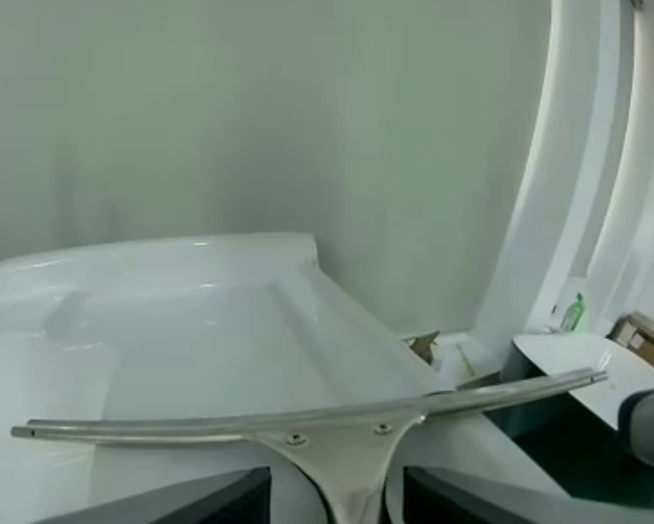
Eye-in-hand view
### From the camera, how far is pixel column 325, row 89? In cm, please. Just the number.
52.2

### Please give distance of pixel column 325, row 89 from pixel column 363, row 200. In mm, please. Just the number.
243

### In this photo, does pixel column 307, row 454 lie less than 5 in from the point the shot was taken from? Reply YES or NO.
YES.

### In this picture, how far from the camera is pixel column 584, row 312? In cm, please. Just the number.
115.9

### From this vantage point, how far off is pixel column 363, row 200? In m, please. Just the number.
0.627

